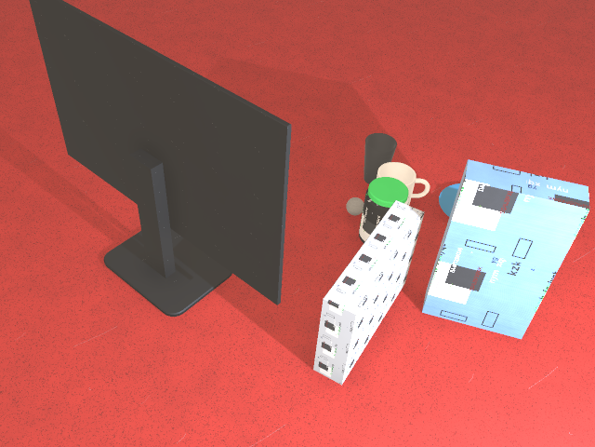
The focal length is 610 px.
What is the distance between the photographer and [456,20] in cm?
209.4

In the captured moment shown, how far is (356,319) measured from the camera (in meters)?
0.93

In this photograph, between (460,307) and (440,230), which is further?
(440,230)

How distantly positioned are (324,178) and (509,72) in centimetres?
79.2

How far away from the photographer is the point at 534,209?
3.085 ft

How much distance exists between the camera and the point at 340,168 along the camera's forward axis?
4.840 feet

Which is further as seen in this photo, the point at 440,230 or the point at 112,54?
the point at 440,230

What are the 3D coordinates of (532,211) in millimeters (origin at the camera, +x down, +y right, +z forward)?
(-18, 362, 945)

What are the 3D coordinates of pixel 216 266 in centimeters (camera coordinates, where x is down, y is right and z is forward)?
(8.6, -16.1, 121.2)

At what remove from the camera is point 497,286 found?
1069 mm

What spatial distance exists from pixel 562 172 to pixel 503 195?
67.2 centimetres

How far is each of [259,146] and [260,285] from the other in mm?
279

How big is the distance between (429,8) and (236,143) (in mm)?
1546

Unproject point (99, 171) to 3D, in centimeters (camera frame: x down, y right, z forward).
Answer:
(-10.1, -38.8, 119.7)

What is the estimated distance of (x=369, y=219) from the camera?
1235mm

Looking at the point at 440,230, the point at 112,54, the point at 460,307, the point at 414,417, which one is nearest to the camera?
the point at 112,54

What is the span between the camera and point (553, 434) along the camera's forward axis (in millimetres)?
1006

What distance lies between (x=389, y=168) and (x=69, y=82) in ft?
2.27

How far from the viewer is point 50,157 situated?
56.65 inches

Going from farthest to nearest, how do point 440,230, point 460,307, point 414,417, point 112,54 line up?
1. point 440,230
2. point 460,307
3. point 414,417
4. point 112,54

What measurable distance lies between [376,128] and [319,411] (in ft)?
2.73

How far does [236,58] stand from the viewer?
71.71 inches
